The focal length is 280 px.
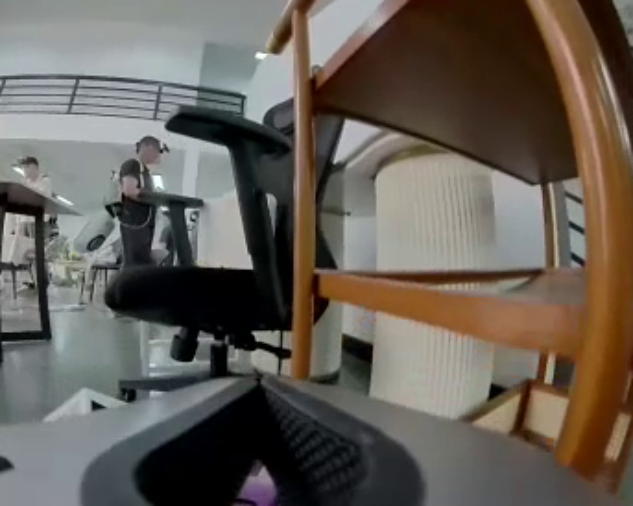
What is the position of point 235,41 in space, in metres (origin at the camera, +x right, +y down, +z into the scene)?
(-1.298, -3.794, 4.101)

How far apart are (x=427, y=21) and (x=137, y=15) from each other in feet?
19.22

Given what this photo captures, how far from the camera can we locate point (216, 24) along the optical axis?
12.891ft

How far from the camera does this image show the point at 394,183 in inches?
23.46

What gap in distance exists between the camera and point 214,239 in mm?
834

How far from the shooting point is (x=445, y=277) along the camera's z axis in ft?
1.25

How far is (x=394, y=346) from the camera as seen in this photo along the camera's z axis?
1.891 ft

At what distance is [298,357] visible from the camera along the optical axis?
24.9cm

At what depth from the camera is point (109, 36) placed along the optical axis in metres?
3.08

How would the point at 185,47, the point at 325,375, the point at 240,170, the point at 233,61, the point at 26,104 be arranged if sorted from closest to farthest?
1. the point at 240,170
2. the point at 325,375
3. the point at 26,104
4. the point at 185,47
5. the point at 233,61

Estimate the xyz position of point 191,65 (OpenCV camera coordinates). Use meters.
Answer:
(-1.960, -3.145, 3.769)

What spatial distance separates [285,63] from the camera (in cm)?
244.4

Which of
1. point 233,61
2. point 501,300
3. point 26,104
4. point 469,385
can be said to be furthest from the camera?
point 233,61

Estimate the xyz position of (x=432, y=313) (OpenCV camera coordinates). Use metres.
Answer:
(0.067, 0.034, 0.156)

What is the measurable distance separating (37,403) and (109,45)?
5.29 metres

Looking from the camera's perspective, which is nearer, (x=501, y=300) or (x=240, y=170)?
(x=501, y=300)

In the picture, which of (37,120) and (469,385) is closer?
(469,385)

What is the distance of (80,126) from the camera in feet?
9.28

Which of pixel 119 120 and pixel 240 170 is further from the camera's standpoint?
pixel 119 120

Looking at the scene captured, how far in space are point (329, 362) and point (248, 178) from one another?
818 mm

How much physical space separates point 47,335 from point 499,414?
70.25 inches

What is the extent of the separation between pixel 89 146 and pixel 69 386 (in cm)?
395.6

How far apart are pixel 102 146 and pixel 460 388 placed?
4561 millimetres
